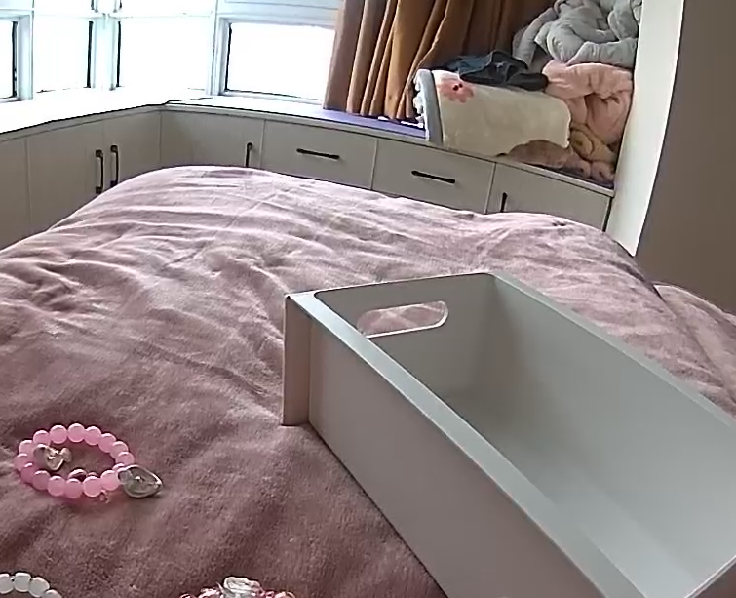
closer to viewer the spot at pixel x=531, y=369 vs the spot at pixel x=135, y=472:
The spot at pixel x=135, y=472
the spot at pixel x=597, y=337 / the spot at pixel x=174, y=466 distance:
286 millimeters
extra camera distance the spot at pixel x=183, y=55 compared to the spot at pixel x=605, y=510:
2045 millimeters
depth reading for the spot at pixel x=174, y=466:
343 millimeters
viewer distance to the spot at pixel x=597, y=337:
379 millimeters
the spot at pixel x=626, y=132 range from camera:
1675 millimeters
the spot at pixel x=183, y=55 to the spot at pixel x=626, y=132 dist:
1795 millimeters
